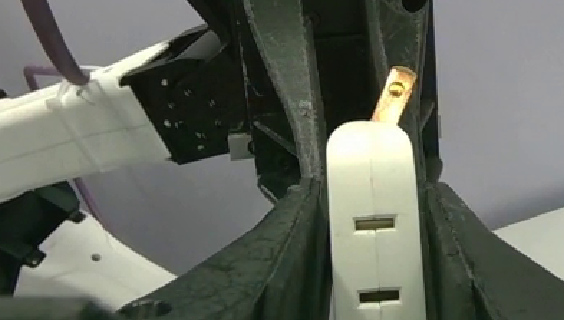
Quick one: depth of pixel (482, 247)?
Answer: around 97 millimeters
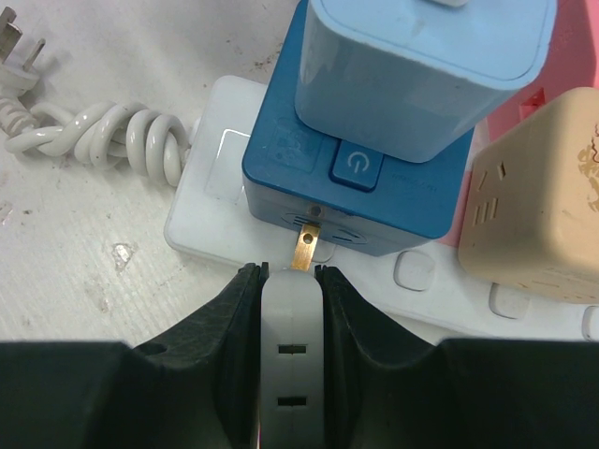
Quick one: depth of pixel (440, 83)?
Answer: around 73 millimeters
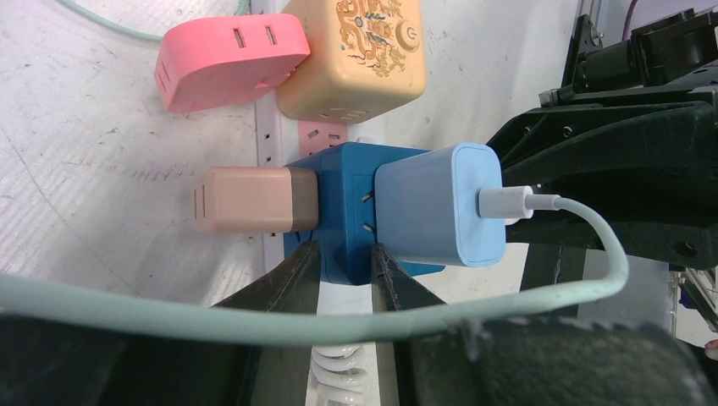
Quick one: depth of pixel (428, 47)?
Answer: around 320 millimeters
